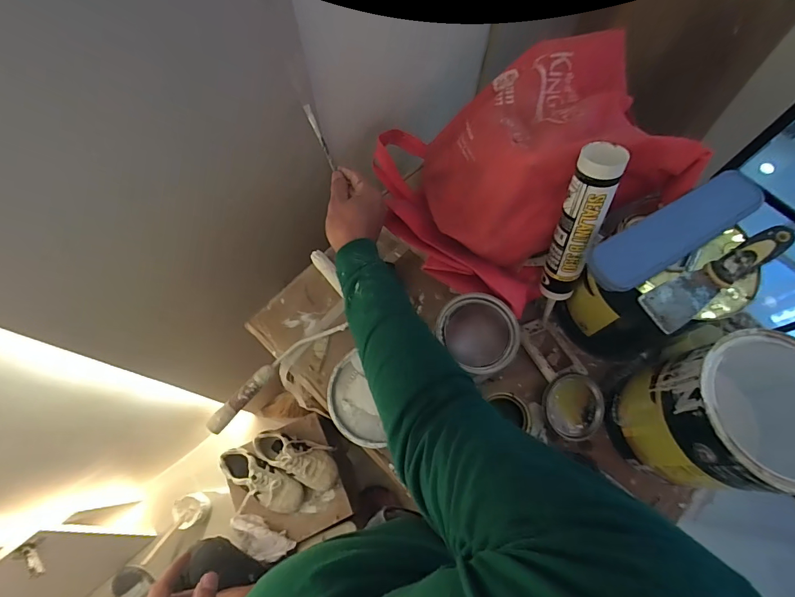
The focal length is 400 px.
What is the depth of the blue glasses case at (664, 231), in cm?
43.7
